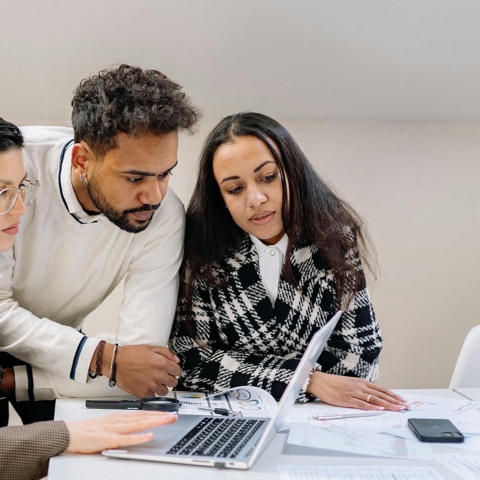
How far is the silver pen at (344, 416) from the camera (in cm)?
144.5
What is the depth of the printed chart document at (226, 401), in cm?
154.6
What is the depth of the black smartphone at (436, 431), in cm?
126.8
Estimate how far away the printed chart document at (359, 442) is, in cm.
123.7
